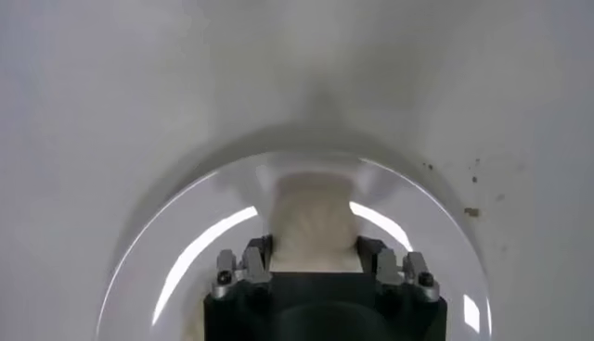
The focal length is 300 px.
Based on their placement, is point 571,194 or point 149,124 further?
point 571,194

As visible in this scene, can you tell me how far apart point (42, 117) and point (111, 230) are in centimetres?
10.5

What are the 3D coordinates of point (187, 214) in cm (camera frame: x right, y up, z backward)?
(-8.7, -3.3, -23.3)

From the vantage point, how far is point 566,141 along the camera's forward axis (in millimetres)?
283

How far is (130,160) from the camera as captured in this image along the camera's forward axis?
0.247 m

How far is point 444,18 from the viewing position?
0.267 meters

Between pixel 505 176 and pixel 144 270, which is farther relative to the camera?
pixel 505 176

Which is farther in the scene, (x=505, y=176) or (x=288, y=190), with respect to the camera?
(x=505, y=176)

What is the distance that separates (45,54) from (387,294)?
0.988 ft

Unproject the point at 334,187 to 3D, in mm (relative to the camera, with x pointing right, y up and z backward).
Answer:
(28, -13, -246)

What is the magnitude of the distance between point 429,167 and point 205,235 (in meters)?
0.201

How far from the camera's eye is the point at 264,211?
247 mm

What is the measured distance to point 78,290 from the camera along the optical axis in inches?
9.67

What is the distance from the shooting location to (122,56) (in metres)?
0.243

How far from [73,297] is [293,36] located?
0.282m

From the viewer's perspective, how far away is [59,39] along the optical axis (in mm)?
239

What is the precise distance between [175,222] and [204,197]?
29mm

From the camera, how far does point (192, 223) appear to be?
0.236 metres

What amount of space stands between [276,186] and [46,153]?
185 mm

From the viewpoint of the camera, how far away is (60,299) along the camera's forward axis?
0.802 feet

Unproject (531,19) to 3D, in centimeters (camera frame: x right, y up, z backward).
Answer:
(21.0, 13.8, -27.4)
